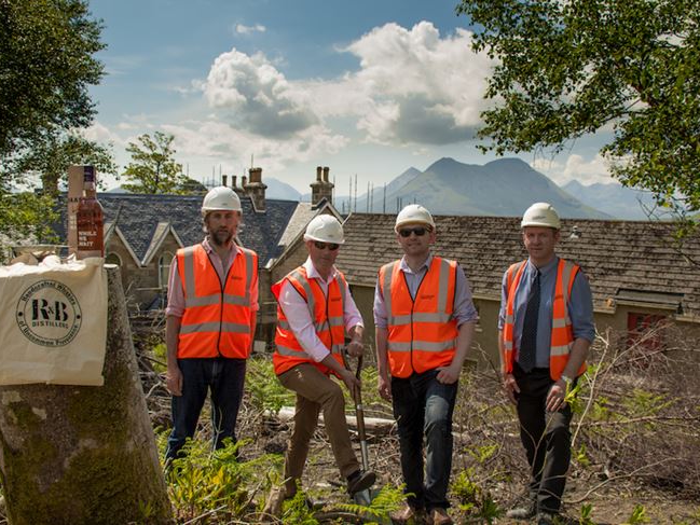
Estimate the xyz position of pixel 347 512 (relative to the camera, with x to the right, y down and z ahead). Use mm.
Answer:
(-14, 1612, 3729)

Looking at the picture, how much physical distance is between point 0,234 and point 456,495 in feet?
63.5

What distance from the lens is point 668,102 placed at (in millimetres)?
8946

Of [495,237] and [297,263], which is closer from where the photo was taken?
[495,237]

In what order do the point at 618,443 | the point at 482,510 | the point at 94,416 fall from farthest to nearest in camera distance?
the point at 618,443, the point at 482,510, the point at 94,416

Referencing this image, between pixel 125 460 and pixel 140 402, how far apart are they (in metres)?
0.28

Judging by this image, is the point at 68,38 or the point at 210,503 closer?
the point at 210,503

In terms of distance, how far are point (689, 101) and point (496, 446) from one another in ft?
20.1

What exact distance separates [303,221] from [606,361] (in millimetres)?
27238

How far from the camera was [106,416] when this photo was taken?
2762 millimetres

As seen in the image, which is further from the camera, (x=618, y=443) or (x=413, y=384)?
(x=618, y=443)

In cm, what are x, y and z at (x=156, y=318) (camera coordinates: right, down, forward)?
(-393, 114, 1174)

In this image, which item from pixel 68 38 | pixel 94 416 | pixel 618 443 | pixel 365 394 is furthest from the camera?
pixel 68 38

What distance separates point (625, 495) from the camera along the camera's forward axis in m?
4.85

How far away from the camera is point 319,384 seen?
13.1 feet

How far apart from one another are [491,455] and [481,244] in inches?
732

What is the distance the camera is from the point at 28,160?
1604 centimetres

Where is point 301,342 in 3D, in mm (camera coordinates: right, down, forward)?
(-337, 555, 4020)

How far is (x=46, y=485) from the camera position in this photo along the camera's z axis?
2.70 metres

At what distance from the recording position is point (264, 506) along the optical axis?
3407mm

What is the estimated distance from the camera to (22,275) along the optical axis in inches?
102

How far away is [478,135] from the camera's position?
1318 cm

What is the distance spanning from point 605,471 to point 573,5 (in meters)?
8.53
